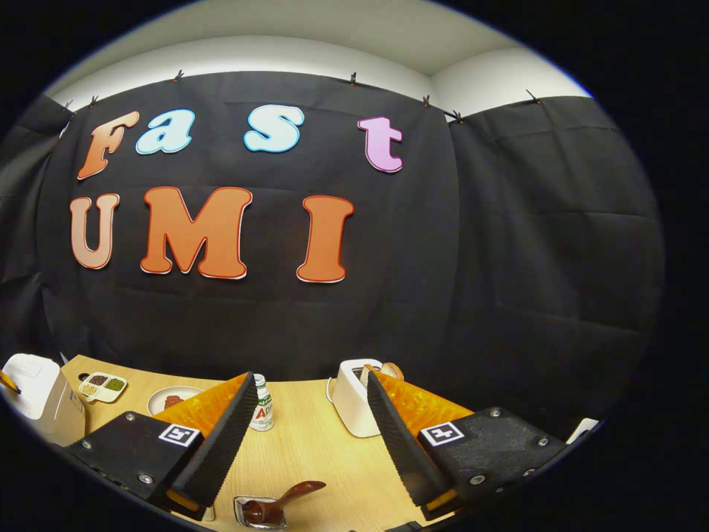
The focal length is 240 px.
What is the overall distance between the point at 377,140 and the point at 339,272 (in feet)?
1.886

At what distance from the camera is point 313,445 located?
39.0 cm

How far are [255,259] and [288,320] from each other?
9.64 inches

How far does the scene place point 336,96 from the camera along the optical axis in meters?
0.695

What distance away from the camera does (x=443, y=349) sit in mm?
897

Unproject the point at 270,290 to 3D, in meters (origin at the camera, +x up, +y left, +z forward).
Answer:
(-0.084, 0.255, 0.688)

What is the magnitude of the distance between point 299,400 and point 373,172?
868 millimetres

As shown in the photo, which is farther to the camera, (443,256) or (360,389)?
(443,256)

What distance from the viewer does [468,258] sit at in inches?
35.82

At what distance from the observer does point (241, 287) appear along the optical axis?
0.654m

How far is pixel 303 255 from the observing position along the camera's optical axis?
713mm

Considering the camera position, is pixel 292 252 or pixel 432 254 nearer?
pixel 292 252

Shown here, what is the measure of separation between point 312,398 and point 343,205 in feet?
2.237

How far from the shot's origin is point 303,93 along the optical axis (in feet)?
2.131

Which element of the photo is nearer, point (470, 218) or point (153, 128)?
point (153, 128)

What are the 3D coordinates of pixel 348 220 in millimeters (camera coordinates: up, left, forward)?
(167, 15, 758)

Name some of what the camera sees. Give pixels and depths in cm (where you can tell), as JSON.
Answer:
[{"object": "metal chopstick holder", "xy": [238, 508]}, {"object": "upright bottle", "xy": [264, 406], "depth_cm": 40.6}, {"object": "cooker", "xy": [37, 385]}, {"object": "compartment tray", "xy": [103, 386]}, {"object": "dark wooden spoon", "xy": [288, 496]}]

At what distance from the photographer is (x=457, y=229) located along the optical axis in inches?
36.95
